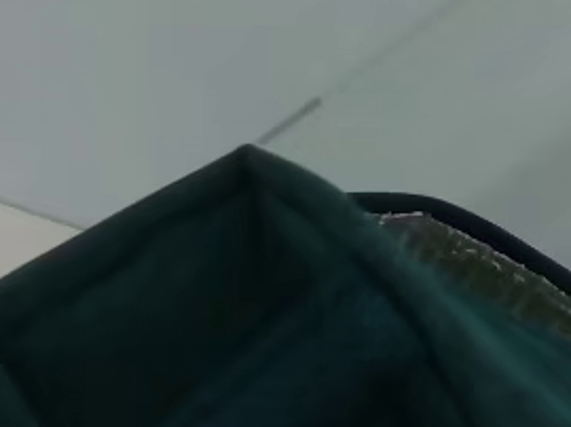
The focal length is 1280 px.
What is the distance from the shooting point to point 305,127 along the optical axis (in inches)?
29.04

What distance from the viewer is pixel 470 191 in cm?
98.1

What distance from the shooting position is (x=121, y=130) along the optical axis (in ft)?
2.090

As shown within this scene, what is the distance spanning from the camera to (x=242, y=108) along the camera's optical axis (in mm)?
678

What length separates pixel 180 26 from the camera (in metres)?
0.579

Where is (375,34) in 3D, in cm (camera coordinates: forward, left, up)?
(68.0, -4.8, 9.5)

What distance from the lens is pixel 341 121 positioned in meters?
0.756

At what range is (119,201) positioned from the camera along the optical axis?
0.707 m

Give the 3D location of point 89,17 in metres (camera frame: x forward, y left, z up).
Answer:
(0.540, 0.082, 0.082)

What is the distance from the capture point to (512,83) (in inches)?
32.97

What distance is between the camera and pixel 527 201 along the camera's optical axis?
3.556ft

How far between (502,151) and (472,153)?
3.7 cm

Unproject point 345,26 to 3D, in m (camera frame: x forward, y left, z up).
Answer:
(0.655, -0.031, 0.096)

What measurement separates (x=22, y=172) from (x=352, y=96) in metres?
0.202
